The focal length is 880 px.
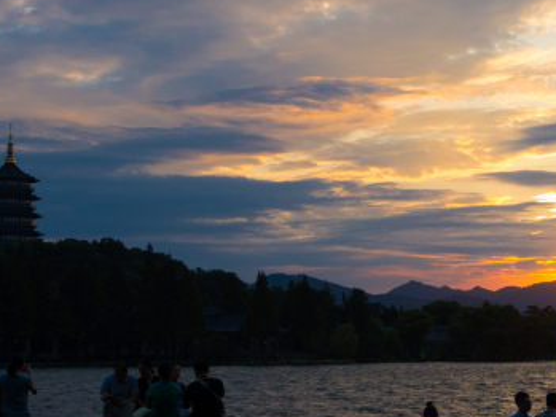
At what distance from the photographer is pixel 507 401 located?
229 feet

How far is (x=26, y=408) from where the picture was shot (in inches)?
578

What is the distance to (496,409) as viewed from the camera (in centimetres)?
5991

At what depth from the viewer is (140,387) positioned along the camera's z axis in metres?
15.9

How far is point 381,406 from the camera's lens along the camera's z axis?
65253 mm

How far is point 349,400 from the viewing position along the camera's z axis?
7291cm

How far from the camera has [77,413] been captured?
5545 cm
